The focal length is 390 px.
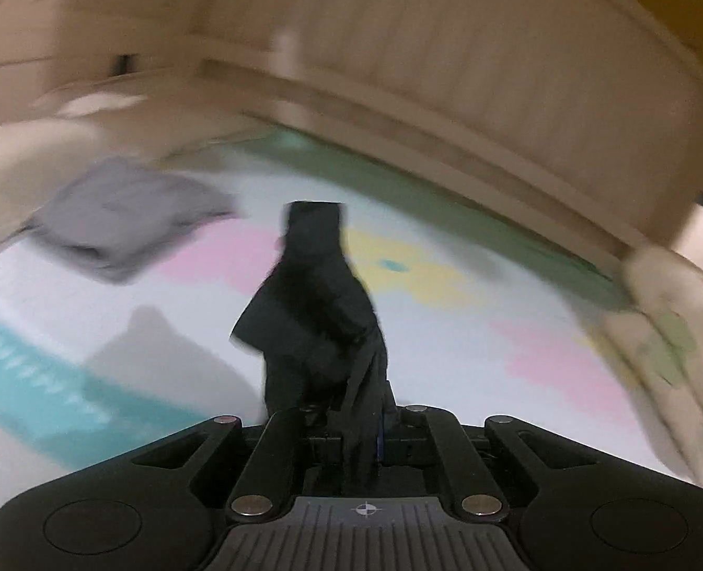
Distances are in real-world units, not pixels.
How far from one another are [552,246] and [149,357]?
4.273 ft

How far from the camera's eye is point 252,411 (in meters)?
0.359

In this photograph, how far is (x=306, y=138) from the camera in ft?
3.949

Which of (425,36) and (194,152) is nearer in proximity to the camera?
(194,152)

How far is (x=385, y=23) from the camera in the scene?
1032 mm

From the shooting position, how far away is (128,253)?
43.6cm

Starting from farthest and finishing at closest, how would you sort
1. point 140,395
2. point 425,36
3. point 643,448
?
point 425,36 > point 643,448 > point 140,395

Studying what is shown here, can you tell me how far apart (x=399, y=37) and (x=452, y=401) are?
1097 mm

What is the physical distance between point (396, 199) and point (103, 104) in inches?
32.80

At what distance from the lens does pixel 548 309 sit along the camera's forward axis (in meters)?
0.841

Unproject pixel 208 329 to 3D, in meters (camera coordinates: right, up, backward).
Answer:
(-0.166, -0.049, -0.432)

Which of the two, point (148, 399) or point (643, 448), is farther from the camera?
point (643, 448)

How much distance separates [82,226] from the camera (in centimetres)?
43.8

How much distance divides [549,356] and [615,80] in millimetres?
1075

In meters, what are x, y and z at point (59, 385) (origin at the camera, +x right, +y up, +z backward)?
(-0.277, -0.089, -0.284)

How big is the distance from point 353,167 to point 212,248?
2.390ft

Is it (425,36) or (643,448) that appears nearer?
(643,448)

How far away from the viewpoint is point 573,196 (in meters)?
1.168

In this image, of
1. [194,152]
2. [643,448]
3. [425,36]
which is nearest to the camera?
[643,448]

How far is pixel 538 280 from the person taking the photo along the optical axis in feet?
3.207

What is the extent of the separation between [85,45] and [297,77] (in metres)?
0.650

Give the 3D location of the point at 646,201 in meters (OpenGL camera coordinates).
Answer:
(1.122, 0.340, -1.163)

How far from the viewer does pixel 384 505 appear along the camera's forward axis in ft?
0.201
